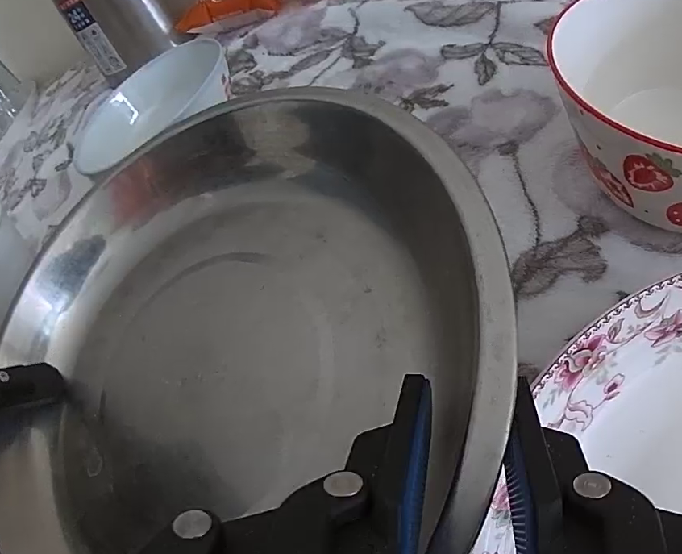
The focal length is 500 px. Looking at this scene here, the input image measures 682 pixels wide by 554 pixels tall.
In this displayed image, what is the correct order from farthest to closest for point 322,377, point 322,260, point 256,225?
point 256,225
point 322,260
point 322,377

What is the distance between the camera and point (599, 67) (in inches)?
6.93

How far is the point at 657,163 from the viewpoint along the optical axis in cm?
12.0

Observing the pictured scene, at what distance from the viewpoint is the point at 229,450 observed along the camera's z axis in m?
0.161

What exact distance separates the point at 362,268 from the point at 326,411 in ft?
0.166

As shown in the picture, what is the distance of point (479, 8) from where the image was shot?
27.7cm

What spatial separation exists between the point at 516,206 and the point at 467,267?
0.086 m

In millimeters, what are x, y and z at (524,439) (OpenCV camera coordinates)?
(34, 31, 86)

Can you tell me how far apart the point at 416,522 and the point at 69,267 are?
211 millimetres

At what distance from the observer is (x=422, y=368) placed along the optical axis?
0.467ft

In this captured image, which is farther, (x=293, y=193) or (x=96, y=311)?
(x=96, y=311)

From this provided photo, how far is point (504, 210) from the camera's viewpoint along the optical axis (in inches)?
7.65

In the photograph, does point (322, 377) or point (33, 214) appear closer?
point (322, 377)

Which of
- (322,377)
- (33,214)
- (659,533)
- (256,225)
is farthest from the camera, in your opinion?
(33,214)

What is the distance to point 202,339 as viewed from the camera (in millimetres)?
189

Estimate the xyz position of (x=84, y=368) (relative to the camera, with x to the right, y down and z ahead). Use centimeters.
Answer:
(-12.4, 4.2, 21.0)

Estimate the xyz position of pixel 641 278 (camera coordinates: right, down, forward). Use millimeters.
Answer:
(107, 1, 155)

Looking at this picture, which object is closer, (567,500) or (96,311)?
(567,500)

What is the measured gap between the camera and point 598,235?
171mm

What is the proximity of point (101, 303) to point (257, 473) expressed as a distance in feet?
0.405

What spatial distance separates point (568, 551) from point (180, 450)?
0.145m

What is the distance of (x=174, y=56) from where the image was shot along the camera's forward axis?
0.302m

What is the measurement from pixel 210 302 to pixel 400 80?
165 millimetres
